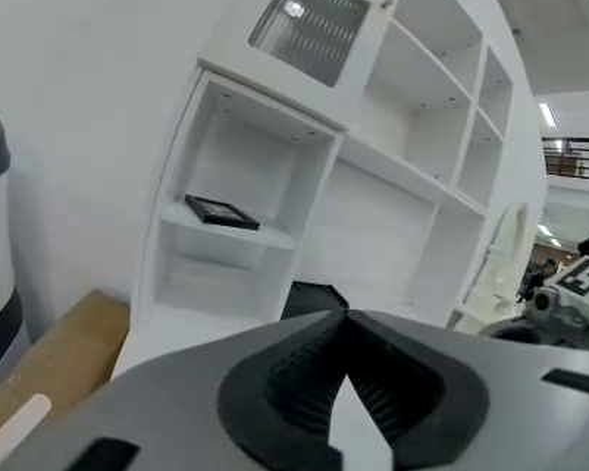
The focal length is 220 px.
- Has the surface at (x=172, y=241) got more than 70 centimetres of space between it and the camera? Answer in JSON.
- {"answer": false}
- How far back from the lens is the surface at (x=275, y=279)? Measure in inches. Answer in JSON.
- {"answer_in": 20.8}
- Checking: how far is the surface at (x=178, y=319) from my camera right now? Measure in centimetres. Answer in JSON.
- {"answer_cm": 48.7}
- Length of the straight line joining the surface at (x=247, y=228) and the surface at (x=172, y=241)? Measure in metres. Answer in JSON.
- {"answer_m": 0.258}
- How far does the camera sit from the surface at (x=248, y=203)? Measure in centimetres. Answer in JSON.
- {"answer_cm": 63.1}
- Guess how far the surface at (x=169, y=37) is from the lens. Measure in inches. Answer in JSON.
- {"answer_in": 17.3}
